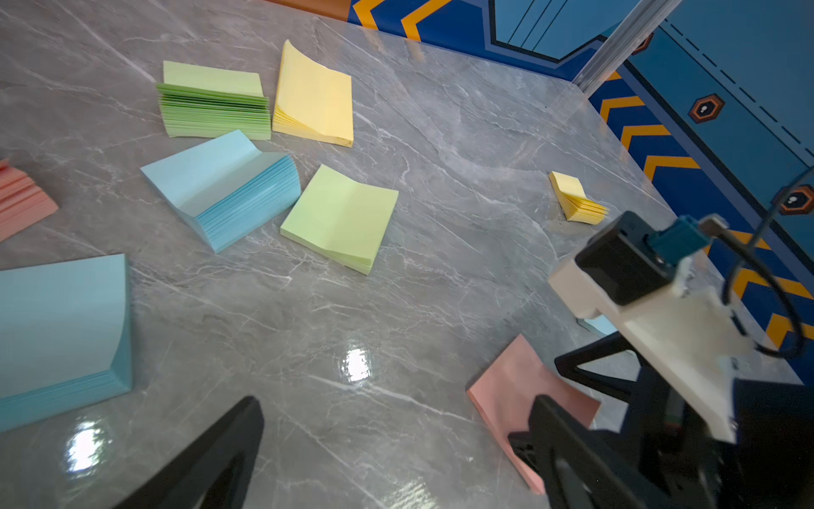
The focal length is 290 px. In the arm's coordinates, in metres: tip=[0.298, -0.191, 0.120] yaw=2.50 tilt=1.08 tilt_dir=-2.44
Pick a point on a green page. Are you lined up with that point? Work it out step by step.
Green page: at (182, 75)
Where the gripper would land if lowered vertically: (333, 426)
Gap right in the picture: about -0.163 m
Gap up in the picture: about 0.247 m
Picture right, in the arm's axes = (cos(yaw), sin(yaw)) = (cos(2.50), sin(2.50)) = (-0.801, 0.598)
Picture up, in the arm's axes = (-sin(yaw), cos(yaw)) = (-0.598, -0.801)
Move = gap right * picture right + gap up * picture up = -0.163 * (-0.801, 0.598) + 0.247 * (-0.598, -0.801) = (-0.017, -0.295) m
Goal = tip + move = (0.298, -0.191) + (-0.017, -0.295) = (0.281, -0.486) m
Length of the move = sqrt((-0.017)^2 + (-0.295)^2) = 0.295 m
Lined up (within 0.02 m)? 0.295 >= 0.02, so no
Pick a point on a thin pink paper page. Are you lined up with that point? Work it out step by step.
Thin pink paper page: at (515, 378)
Where the gripper would land if lowered vertically: (333, 426)
Gap right in the picture: about 0.150 m
Gap up in the picture: about 0.035 m
Picture right, in the arm's axes = (cos(yaw), sin(yaw)) = (cos(2.50), sin(2.50)) = (-0.801, 0.598)
Picture up, in the arm's axes = (-sin(yaw), cos(yaw)) = (-0.598, -0.801)
Move = gap right * picture right + gap up * picture up = 0.150 * (-0.801, 0.598) + 0.035 * (-0.598, -0.801) = (-0.141, 0.062) m
Goal = tip + move = (0.298, -0.191) + (-0.141, 0.062) = (0.157, -0.129) m
Length of the move = sqrt((-0.141)^2 + 0.062^2) = 0.154 m
Lined up (within 0.02 m)? 0.154 >= 0.02, so no
